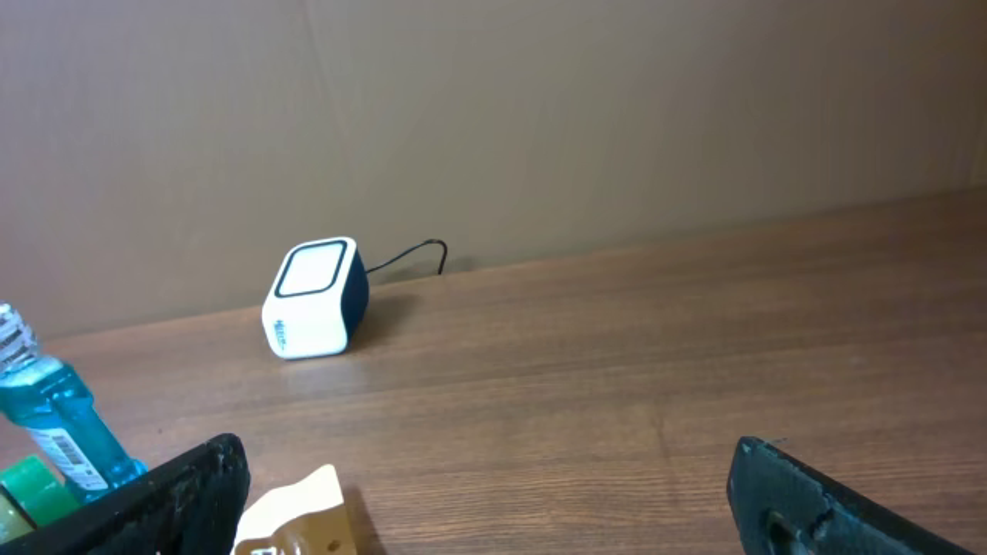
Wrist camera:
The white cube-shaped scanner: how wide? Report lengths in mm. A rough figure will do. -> 108
